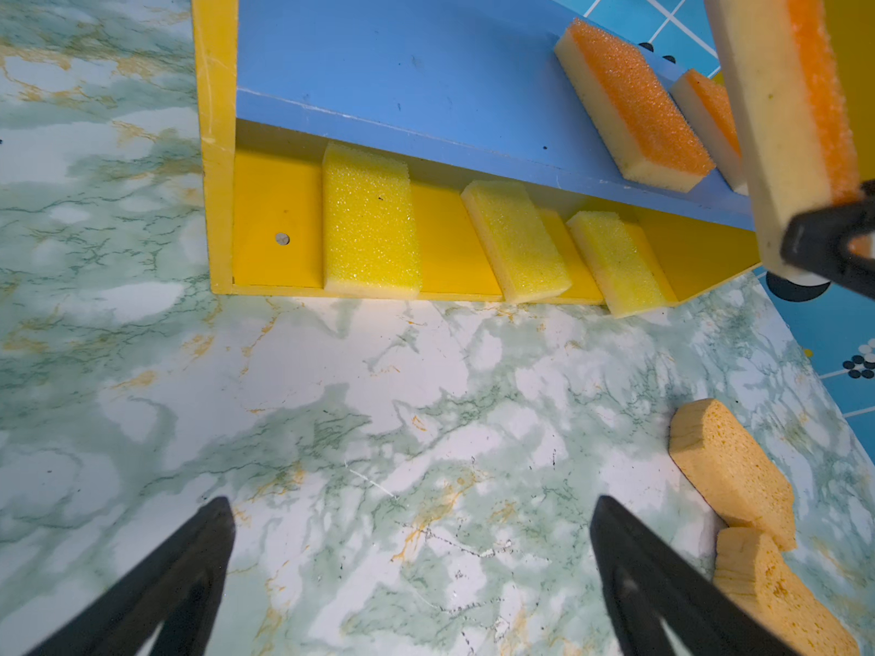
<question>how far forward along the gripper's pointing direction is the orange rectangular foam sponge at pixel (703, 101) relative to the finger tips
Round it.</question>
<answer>~0.30 meters</answer>
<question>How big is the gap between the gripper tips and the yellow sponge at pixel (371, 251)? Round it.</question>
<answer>~0.19 meters</answer>
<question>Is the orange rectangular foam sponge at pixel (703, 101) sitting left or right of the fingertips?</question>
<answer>Right</answer>
